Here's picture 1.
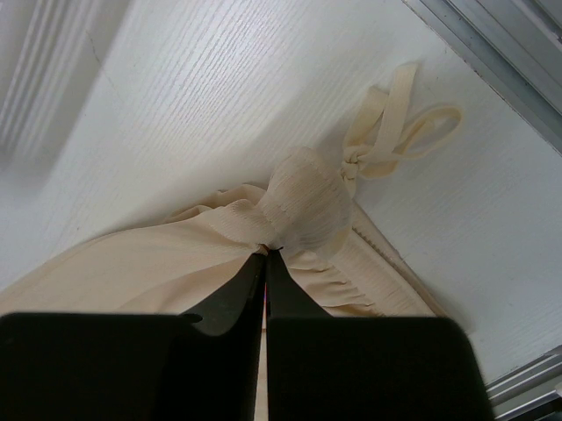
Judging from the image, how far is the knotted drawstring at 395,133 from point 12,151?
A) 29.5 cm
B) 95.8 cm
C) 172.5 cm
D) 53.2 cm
A

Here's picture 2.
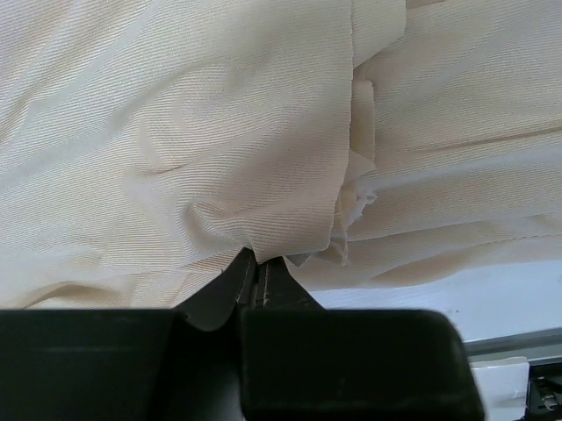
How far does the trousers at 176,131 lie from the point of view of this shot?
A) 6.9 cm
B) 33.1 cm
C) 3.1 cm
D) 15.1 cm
D

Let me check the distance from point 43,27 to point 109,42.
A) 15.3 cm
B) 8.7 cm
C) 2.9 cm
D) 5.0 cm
C

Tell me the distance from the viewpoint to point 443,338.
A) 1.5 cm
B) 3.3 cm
B

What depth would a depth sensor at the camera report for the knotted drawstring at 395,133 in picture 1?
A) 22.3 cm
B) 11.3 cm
A

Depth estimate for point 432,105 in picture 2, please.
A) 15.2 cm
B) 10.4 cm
A

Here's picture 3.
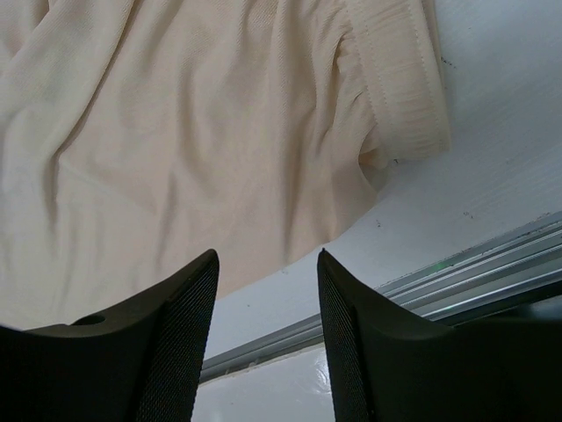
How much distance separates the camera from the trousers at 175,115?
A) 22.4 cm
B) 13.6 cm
A

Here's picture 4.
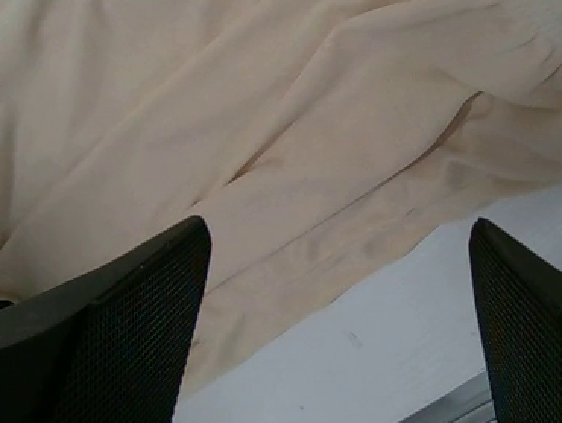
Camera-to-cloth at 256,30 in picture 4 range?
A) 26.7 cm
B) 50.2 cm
A

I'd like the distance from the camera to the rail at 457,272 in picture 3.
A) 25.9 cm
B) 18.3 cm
A

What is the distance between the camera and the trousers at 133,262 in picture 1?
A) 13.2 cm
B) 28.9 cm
B

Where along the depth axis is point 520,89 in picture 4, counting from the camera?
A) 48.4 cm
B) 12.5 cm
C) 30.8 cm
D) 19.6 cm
D

